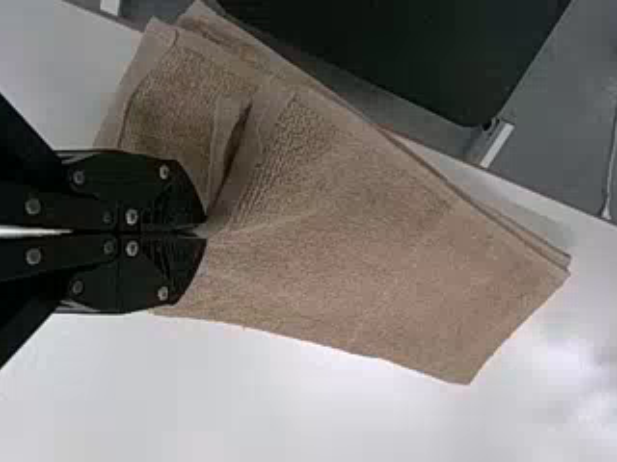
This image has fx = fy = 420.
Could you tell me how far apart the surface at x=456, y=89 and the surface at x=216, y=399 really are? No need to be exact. 68 centimetres
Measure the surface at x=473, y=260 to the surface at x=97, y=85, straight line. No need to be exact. 29 centimetres
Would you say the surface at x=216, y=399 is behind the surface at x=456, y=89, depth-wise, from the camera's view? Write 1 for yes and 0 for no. 0
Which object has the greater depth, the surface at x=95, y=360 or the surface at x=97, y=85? The surface at x=95, y=360
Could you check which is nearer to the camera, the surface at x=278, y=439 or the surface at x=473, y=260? The surface at x=473, y=260
